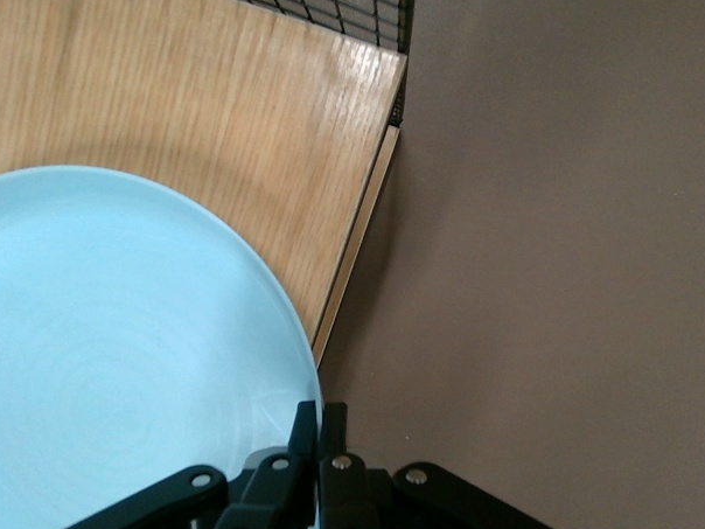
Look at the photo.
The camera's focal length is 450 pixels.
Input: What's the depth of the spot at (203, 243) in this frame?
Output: Roughly 16 centimeters.
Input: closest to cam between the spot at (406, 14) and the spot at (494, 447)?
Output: the spot at (406, 14)
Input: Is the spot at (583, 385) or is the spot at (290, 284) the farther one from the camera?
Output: Looks like the spot at (583, 385).
